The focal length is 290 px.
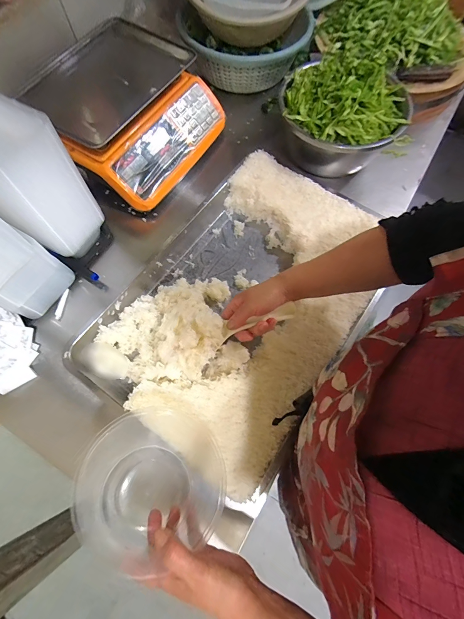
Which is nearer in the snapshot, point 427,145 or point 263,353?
point 263,353

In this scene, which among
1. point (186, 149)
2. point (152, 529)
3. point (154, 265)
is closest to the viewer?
point (152, 529)

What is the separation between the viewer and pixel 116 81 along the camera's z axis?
737mm

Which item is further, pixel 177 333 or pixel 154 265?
pixel 154 265

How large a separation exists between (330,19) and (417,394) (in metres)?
1.005

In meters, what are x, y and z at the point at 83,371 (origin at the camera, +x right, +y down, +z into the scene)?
(-0.249, 0.104, 0.486)

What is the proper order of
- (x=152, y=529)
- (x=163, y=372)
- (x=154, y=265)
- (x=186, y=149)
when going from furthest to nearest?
(x=186, y=149), (x=154, y=265), (x=163, y=372), (x=152, y=529)

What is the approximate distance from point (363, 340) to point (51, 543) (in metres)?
0.408

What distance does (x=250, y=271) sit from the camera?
599 millimetres

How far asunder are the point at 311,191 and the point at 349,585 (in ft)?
2.005

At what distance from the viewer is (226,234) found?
631 millimetres

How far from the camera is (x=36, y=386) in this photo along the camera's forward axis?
0.520 meters

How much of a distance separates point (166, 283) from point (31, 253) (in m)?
0.228

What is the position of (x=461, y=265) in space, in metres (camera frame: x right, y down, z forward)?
(0.160, -0.031, 0.202)

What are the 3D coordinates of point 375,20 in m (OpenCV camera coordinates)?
(0.354, -0.713, 0.715)

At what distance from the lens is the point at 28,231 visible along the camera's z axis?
0.516 metres

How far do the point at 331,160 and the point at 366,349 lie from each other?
0.535 m

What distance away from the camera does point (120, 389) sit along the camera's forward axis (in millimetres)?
505

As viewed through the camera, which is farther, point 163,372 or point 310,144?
point 310,144

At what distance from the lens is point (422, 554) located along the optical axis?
163 millimetres

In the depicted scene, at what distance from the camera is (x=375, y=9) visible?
0.719 m

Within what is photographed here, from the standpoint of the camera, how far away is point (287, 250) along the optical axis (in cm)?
61.6

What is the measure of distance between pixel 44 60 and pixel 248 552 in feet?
4.928
